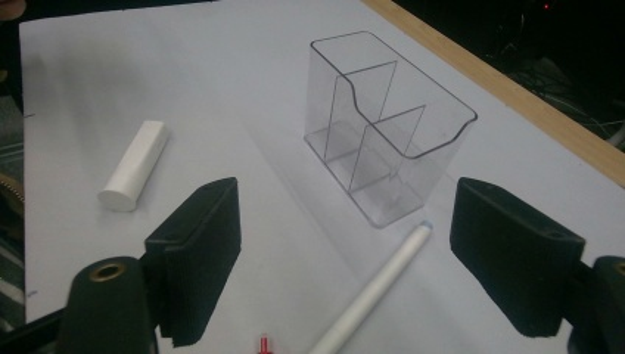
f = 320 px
(1) Real-world size check: the white tube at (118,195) or the organiser at (398,161), which is smaller?
Solution: The white tube.
(2) I need the organiser at (398,161) at the white tube. Do I move it left or right in the picture?
Solution: Left.
